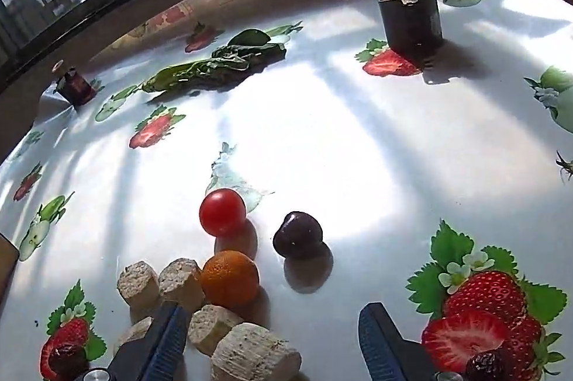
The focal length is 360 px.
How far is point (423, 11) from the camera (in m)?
0.251
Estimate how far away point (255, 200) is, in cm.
23.1
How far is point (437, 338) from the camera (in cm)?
13.4
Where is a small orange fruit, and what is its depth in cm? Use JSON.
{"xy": [228, 276], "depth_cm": 16.8}
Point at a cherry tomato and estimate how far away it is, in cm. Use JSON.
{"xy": [222, 213], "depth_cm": 20.5}
